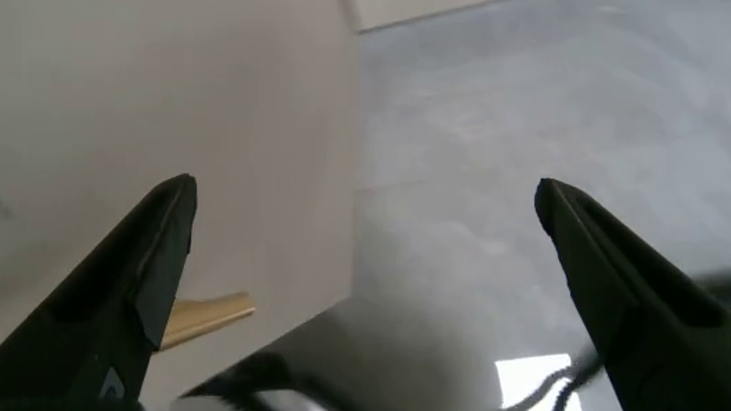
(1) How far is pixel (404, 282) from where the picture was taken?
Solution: 74.8 cm
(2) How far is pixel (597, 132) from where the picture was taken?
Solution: 73.5 cm
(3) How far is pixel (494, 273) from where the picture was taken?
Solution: 73.2 cm
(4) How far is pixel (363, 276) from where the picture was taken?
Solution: 76.1 cm
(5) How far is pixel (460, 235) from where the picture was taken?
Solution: 74.5 cm
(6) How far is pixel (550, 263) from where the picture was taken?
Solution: 72.5 cm
